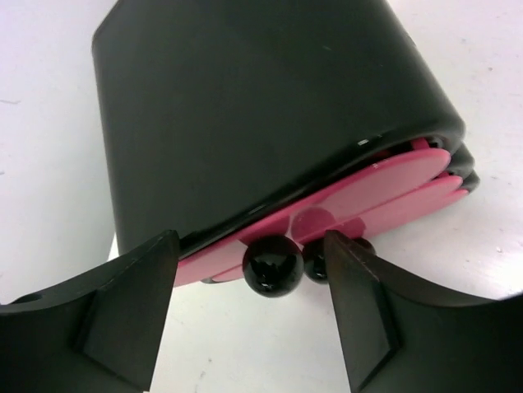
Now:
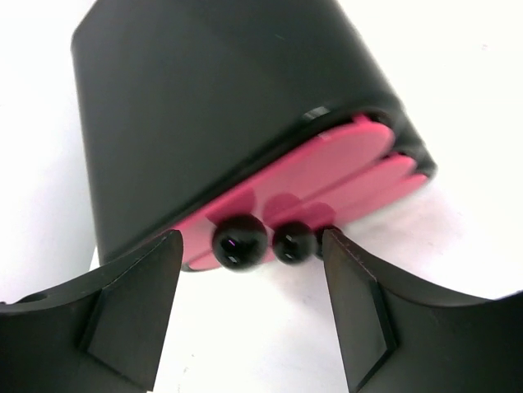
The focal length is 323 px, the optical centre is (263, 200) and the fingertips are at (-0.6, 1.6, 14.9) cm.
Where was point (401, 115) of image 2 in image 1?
[461, 138]
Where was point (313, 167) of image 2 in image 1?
[358, 193]
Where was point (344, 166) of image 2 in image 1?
[390, 189]
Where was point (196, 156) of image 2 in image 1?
[229, 175]
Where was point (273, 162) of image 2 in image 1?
[317, 189]
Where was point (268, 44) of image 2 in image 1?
[312, 54]
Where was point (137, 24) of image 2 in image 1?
[161, 25]
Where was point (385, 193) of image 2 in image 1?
[423, 208]
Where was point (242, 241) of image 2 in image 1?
[274, 264]
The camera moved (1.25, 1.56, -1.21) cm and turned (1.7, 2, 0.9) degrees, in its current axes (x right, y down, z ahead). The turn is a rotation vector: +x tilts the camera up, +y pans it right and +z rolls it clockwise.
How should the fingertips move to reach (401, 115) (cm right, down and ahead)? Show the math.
Same point in image 1: (461, 138)
Lens distortion: small
Without the rotation = (461, 138) rotated by (-1.7, -2, -0.9) degrees = (444, 146)
Parallax in x = 444 - 401 = 43 px
Pixels from centre = 444 - 263 = 181 px
Depth = (focal length × move right - pixels from centre × move ahead) / parallax = (323 × 1.25 - 181 × (-1.21)) / 43 = (403.75 - (-219.01)) / 43 = 622.76 / 43 = 14.5 cm
Right of the camera = (x - centre x) × depth / focal length = (401 - 263) × 14.5 / 323 = 6.2 cm
Down from the camera = (y - centre y) × depth / focal length = (115 - 200) × 14.5 / 323 = -3.8 cm
From the fingertips = (right, down, depth) - fingertips = (6.2, -3.8, 14.5) - (-0.6, 1.6, 14.9) = (6.8, -5.4, -0.4) cm
Between the fingers? no
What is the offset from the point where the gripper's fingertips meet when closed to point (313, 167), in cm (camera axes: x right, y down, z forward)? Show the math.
Same point in image 1: (358, 193)
Lens distortion: small
Without the rotation = (358, 193) rotated by (-1.7, -2, -0.9) degrees = (346, 201)
Parallax in y = 201 - 167 = 34 px
Pixels from centre = 201 - 200 = 1 px
Depth = (focal length × move down - pixels from centre × move ahead) / parallax = (323 × 1.56 - 1 × (-1.21)) / 34 = (503.88 - (-1.21)) / 34 = 505.09 / 34 = 14.9 cm
Right of the camera = (x - centre x) × depth / focal length = (313 - 263) × 14.9 / 323 = 2.3 cm
Down from the camera = (y - centre y) × depth / focal length = (167 - 200) × 14.9 / 323 = -1.5 cm
From the fingertips = (right, down, depth) - fingertips = (2.3, -1.5, 14.9) - (-0.6, 1.6, 14.9) = (2.9, -3.1, 0.0) cm
Between the fingers? no
